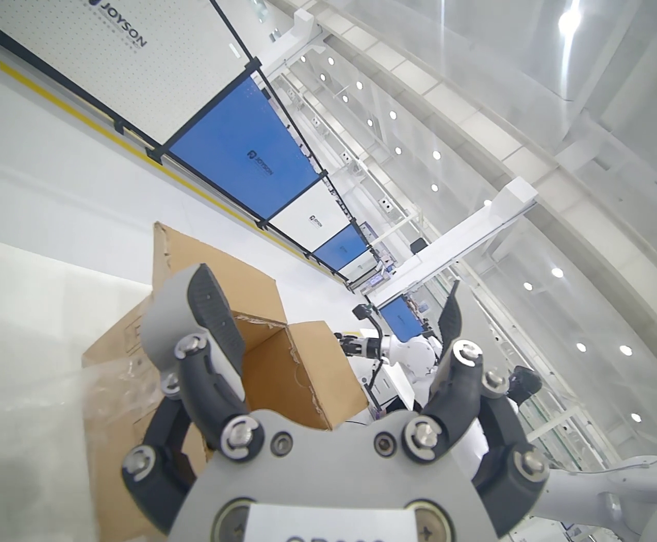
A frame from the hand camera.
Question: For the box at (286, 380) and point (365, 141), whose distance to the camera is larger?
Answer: Point (365, 141).

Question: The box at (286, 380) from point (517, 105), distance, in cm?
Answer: 844.1cm.

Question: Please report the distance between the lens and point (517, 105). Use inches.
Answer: 227.5in.

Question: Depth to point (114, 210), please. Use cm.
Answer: 130.4cm.

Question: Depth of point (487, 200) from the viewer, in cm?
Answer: 726.9cm.

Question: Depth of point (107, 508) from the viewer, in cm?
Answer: 23.5cm.

